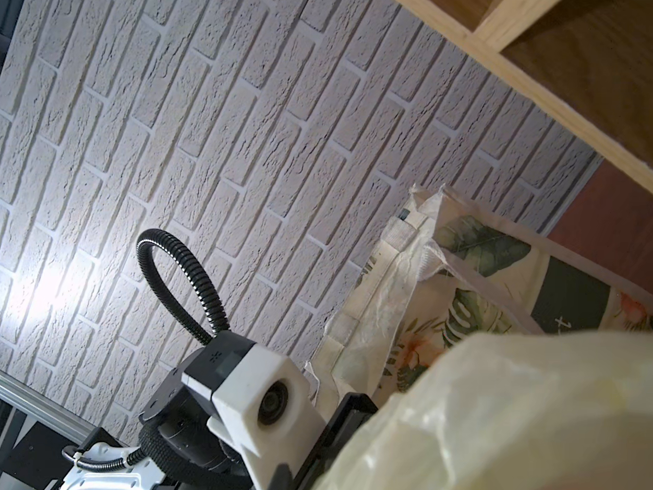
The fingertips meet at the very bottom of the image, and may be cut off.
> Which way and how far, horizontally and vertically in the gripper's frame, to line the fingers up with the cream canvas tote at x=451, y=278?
Right: 11.7 centimetres, down: 3.7 centimetres
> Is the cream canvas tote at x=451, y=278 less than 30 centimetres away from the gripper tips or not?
Yep
